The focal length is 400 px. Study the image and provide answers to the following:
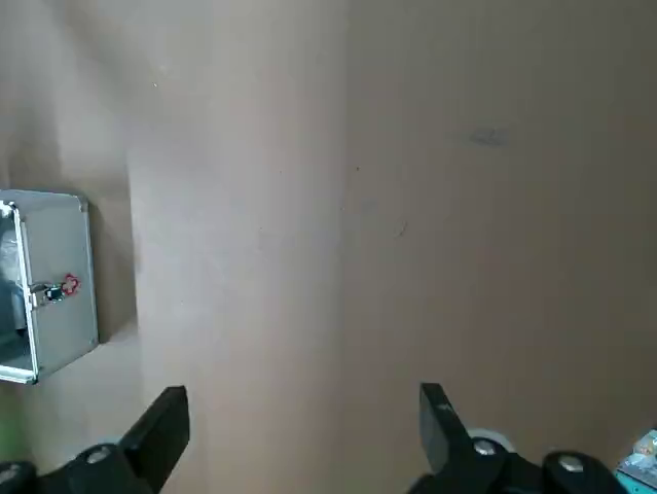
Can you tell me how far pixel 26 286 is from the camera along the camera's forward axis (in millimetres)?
503

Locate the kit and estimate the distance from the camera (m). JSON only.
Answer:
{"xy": [62, 300], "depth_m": 0.558}

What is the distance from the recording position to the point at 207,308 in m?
0.598

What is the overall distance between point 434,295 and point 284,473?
0.381 meters

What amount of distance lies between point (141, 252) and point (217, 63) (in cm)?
29.6

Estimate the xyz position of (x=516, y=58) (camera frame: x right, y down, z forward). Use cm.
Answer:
(21.6, -21.7, 45.4)

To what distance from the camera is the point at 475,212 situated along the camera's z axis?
496 millimetres

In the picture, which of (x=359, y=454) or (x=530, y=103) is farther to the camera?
(x=359, y=454)

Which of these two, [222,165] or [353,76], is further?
[222,165]

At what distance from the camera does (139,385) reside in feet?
2.140

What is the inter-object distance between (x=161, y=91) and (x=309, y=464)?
0.594 meters

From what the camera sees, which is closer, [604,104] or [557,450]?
[604,104]

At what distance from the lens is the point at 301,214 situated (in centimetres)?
54.0

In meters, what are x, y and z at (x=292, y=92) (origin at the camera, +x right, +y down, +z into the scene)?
(-0.046, -0.198, 0.510)

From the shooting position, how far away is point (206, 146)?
21.51 inches

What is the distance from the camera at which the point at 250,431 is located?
2.061 feet

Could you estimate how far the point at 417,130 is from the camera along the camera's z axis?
1.608 feet

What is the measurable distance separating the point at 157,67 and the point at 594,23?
53.3 cm
